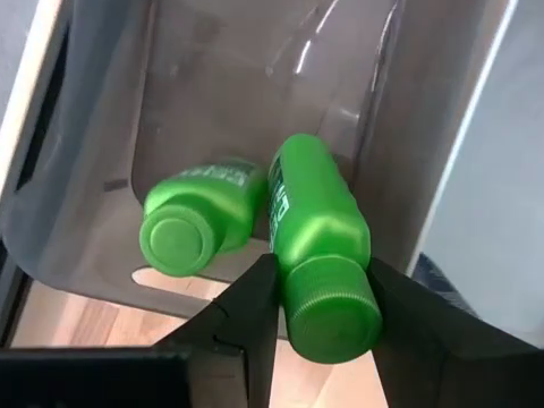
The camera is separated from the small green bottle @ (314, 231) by 3.8 inches.
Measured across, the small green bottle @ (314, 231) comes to 1.0 inches.
